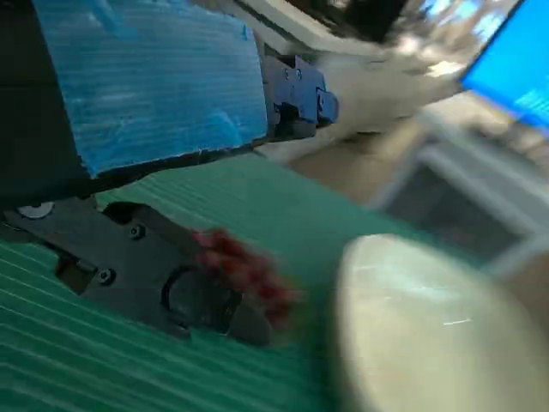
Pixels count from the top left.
- depth of the surface at <58, 287>: 23.2 centimetres
- camera range to the plate near <434, 325>: 38.5 centimetres
- farther item, the surface at <444, 317> vs the surface at <135, 364>: the surface at <444, 317>
- nearer item, the surface at <493, 389> vs the surface at <199, 360>: the surface at <199, 360>
- depth to the surface at <514, 372>: 34.9 centimetres
- direct distance the plate near <434, 325>–the surface at <199, 360>: 28.1 centimetres
